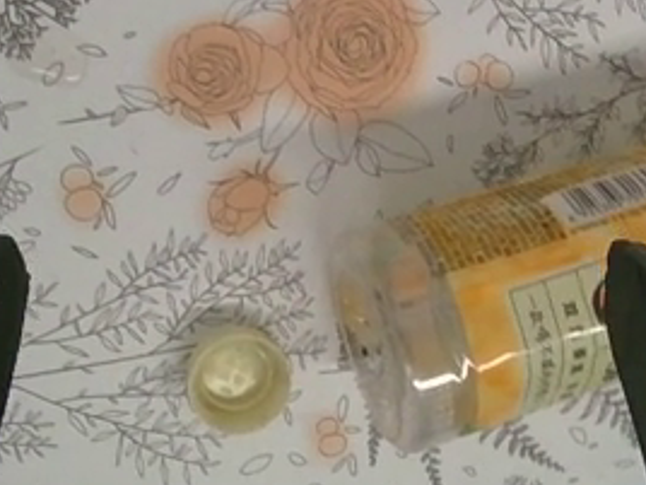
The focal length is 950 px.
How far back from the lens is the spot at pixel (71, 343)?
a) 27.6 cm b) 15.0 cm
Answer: a
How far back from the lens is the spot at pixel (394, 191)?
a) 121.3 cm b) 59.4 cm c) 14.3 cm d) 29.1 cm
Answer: d
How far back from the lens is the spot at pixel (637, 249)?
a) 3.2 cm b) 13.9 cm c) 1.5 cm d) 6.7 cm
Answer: b
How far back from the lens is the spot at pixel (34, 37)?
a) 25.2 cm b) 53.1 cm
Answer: a
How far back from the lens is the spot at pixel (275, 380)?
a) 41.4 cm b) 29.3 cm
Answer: b
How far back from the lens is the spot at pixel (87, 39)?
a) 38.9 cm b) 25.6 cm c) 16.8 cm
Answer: b
